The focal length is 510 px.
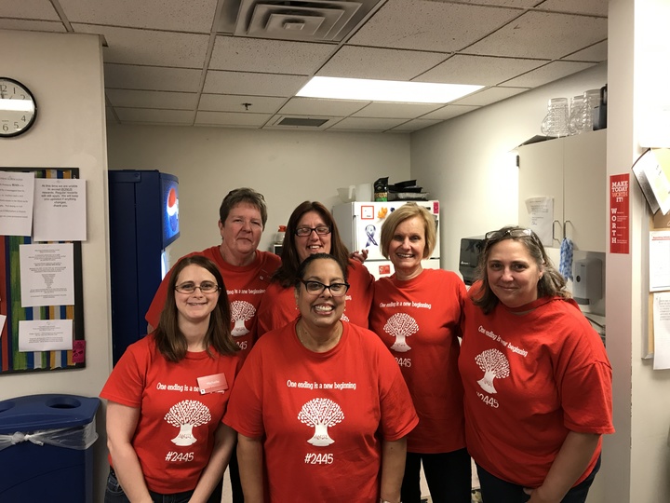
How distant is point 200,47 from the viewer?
2582 mm

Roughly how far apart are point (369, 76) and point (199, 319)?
2.13 m

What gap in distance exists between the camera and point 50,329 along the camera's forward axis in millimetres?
2416

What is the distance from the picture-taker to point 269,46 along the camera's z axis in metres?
2.59

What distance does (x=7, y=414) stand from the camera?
84.1 inches

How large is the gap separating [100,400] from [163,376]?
112 centimetres

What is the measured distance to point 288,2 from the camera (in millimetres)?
2096

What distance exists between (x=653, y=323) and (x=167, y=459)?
190cm

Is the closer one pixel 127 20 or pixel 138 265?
pixel 127 20

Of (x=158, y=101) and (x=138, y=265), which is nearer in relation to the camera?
(x=138, y=265)

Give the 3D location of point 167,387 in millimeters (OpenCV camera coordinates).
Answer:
(-522, 426, 1586)

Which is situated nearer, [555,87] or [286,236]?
[286,236]

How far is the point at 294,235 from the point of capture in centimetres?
201

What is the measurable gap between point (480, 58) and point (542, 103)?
0.89 meters

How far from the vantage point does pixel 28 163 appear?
92.8 inches

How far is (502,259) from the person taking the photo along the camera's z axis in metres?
1.57

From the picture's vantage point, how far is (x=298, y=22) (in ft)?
7.45

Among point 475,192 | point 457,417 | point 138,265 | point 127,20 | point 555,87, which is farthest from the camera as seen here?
point 475,192

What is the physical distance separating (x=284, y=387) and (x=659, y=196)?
1.61 m

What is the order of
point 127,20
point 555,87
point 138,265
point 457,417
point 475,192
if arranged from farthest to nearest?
point 475,192 > point 555,87 > point 138,265 > point 127,20 > point 457,417

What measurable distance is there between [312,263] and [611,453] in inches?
63.3

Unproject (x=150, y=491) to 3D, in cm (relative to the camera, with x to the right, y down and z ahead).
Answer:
(-58, 76, 160)

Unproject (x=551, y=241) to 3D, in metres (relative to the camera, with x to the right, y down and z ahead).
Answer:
(1.31, -0.06, 3.07)
